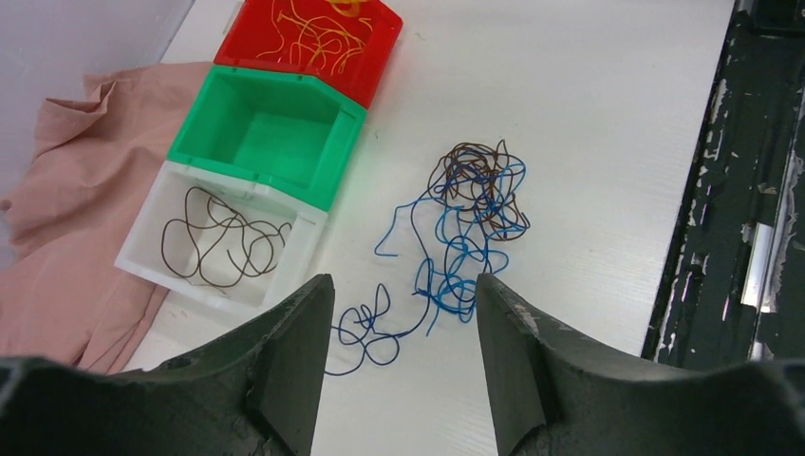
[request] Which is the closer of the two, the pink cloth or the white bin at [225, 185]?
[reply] The white bin.
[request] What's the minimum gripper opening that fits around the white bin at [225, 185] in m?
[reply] Around 0.118 m.
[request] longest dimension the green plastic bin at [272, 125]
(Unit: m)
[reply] Around 0.183 m.
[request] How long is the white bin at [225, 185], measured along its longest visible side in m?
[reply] Around 0.185 m.
